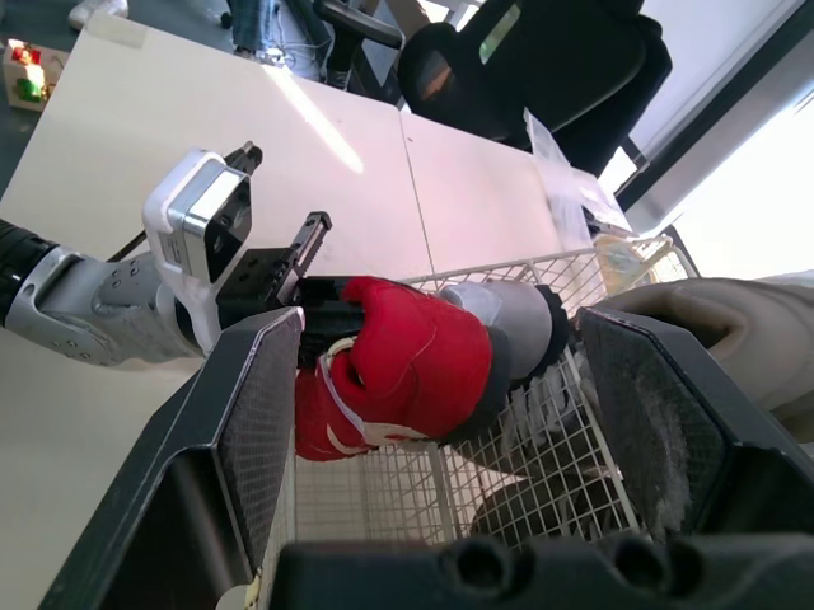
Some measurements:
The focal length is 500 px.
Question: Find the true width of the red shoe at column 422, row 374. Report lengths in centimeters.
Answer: Roughly 7.8 centimeters.

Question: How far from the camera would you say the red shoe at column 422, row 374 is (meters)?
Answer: Roughly 0.184 meters.

